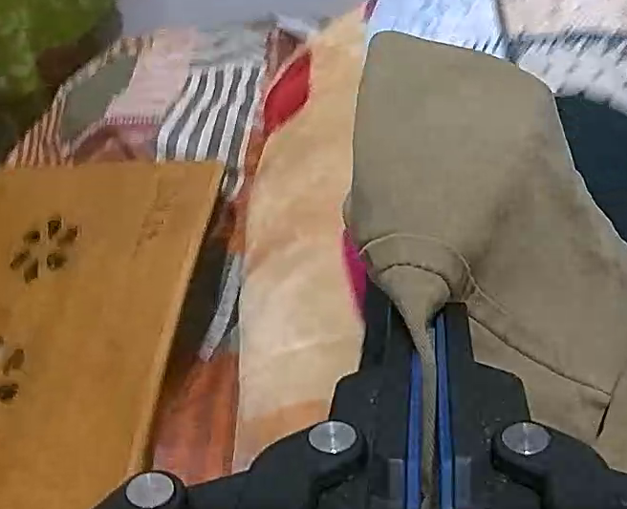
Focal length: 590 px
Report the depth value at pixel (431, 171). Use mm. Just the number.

128

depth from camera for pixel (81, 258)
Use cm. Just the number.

48.9

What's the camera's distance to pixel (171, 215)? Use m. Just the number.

0.503

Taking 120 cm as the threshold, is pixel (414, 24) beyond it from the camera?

no

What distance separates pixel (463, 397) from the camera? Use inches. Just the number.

3.5

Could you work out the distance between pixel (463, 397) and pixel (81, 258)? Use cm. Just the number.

46.0

